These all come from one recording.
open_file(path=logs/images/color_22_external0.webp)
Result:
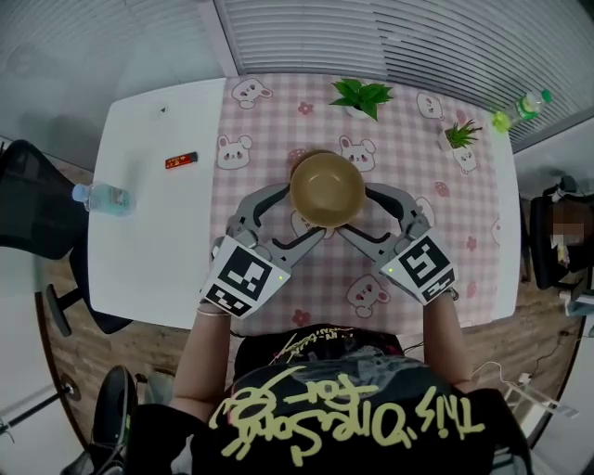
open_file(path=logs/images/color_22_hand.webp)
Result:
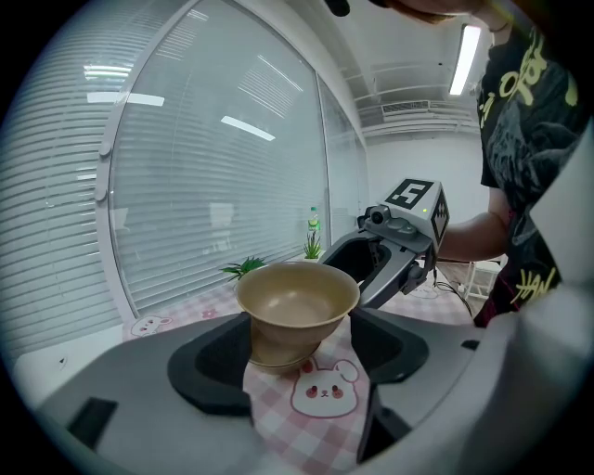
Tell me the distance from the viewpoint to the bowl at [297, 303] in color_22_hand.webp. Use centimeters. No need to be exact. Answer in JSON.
{"answer_cm": 12}

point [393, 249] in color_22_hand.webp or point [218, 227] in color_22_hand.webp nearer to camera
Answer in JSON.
{"answer": "point [393, 249] in color_22_hand.webp"}

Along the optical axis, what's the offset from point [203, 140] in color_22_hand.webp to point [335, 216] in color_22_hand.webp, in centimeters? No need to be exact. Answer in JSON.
{"answer_cm": 81}

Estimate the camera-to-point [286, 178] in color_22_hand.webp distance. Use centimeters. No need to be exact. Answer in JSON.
{"answer_cm": 63}

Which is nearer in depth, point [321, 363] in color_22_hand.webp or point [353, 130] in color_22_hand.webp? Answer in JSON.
{"answer": "point [321, 363] in color_22_hand.webp"}

